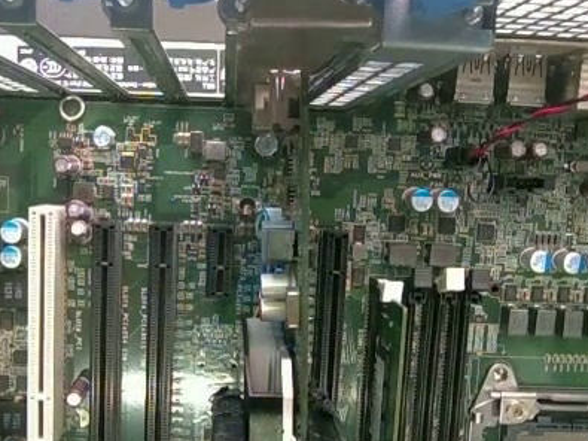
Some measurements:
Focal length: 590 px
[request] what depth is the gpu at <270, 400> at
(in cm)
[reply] 13.0
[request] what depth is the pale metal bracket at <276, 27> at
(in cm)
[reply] 10.5
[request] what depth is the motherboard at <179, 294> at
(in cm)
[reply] 21.3
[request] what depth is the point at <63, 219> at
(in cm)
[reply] 20.0
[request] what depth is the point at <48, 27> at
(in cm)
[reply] 10.6
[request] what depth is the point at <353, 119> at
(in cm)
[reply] 21.5
